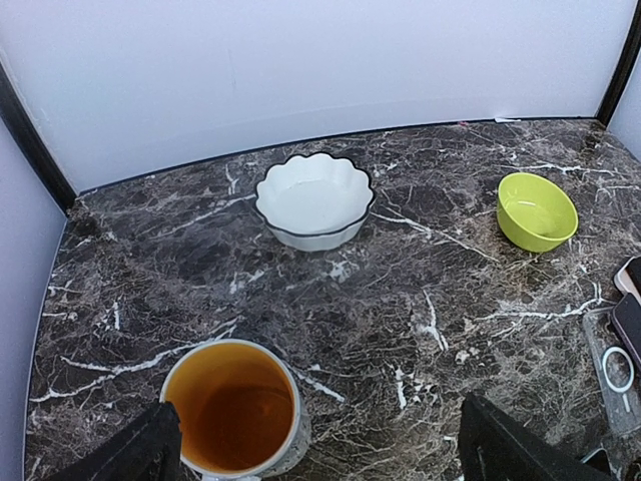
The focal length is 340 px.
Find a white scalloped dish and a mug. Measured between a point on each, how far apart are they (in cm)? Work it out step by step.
White scalloped dish: pixel (314, 199), depth ≈ 43.3 cm
Mug: pixel (245, 428), depth ≈ 26.6 cm
Difference across the image ≈ 22.4 cm
Depth difference = 43.3 − 26.6 = 16.7 cm
Distance = √(difference across the image² + depth difference²) = √(22.4² + 16.7²) = 27.9 cm
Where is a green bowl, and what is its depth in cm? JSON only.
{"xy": [537, 215], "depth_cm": 38.7}
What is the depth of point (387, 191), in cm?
44.8
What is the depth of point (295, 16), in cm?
39.7
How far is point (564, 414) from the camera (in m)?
0.25
